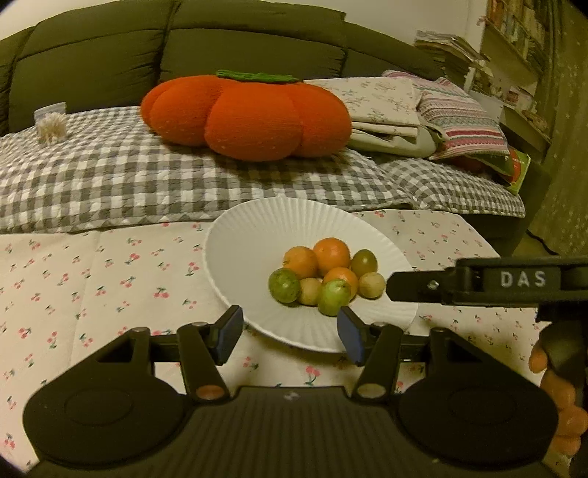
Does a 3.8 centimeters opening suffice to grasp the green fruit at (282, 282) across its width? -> Yes
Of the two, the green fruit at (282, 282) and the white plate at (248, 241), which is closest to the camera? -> The green fruit, I think.
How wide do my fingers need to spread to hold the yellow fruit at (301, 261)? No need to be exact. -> 3 centimeters wide.
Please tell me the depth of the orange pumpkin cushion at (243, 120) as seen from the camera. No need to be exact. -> 31 centimeters.
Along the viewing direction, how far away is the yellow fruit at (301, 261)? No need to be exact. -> I'd say 26 centimeters.
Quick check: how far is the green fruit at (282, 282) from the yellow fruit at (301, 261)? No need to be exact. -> Somewhere around 4 centimeters.
